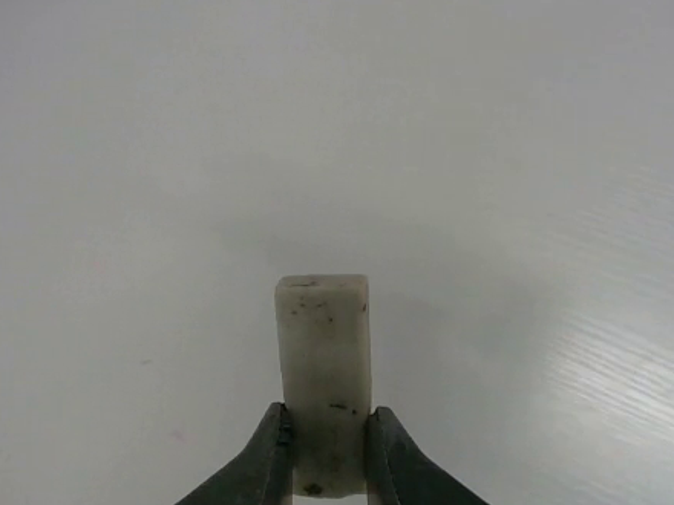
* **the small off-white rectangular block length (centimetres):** 5.2
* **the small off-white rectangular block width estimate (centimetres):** 1.9
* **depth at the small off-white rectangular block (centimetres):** 13.0
